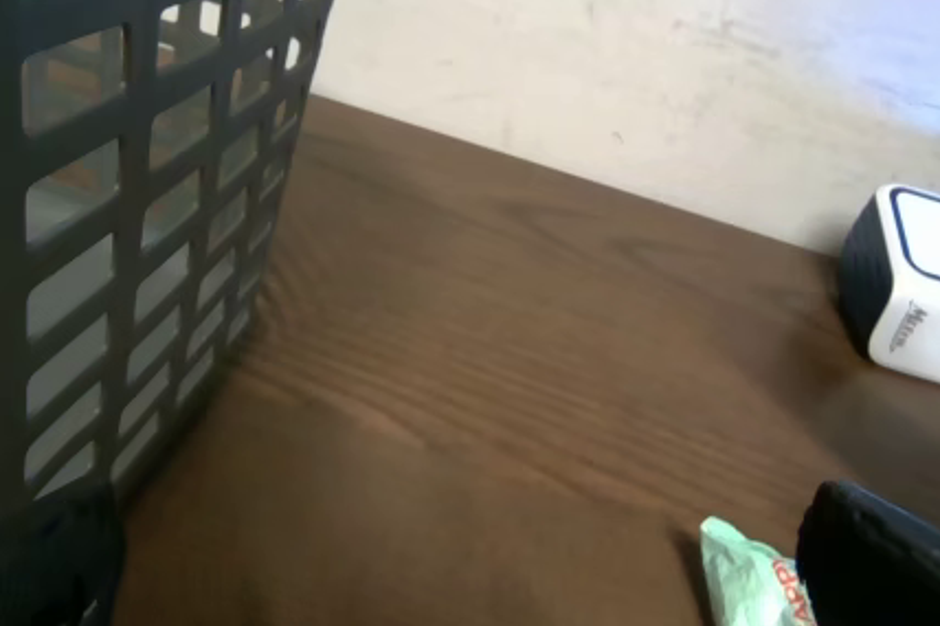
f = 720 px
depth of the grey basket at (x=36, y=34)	4 inches
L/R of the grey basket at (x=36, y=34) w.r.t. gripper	Left
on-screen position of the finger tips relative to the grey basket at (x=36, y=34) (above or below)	Below
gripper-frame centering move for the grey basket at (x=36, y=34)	3 inches to the left and 2 inches up
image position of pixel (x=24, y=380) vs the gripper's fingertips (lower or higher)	Higher
